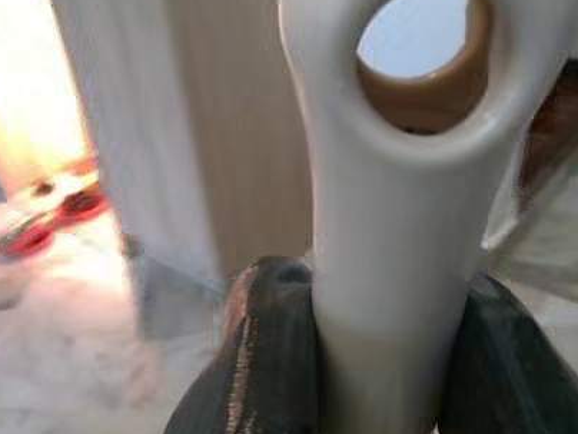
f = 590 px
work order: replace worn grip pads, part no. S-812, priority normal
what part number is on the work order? S-812
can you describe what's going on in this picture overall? a pale plastic handle with a hole near its top sits up close between two dark gripper fingers. behind it there's an upright pale panel and a light, marbled-looking floor. off to the left there's a bright patch with some red items in it.
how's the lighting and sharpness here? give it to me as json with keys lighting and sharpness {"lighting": "uneven, overexposed on the left", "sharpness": "soft and a bit blurry"}
For my depth test, please say which of point x=56, y=10 and the cream broom handle at x=372, y=271 is the farther object. point x=56, y=10
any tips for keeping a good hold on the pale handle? grip it firmly on the straight part below the hole, and don't squeeze harder than you need to.
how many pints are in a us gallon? there are 8 us pints in a us gallon.
